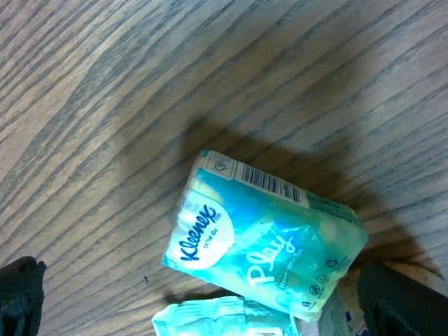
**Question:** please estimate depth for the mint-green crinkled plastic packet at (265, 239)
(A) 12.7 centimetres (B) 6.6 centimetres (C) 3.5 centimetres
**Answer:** (A)

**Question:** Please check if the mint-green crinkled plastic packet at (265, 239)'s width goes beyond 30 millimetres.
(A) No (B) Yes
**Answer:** (B)

